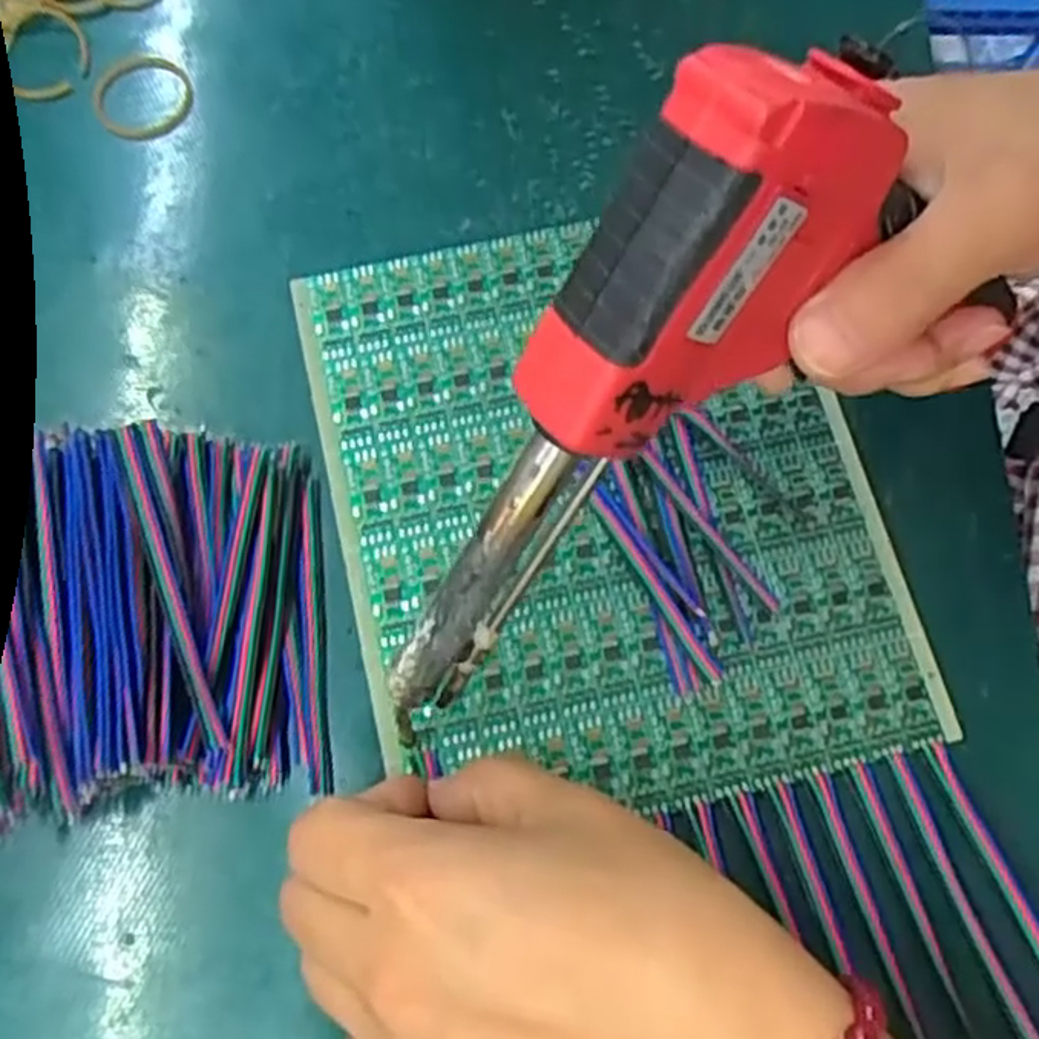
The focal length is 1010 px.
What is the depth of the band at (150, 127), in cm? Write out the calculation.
Opposite edges: (92, 97), (194, 97)
Actual size ~ 3.6 cm
Size in pixels = 194 - 92 = 102 px
Distance from the camera = focal length * actual size / size in pixels = 1010 * 3.6 / 102 = 35.6 cm
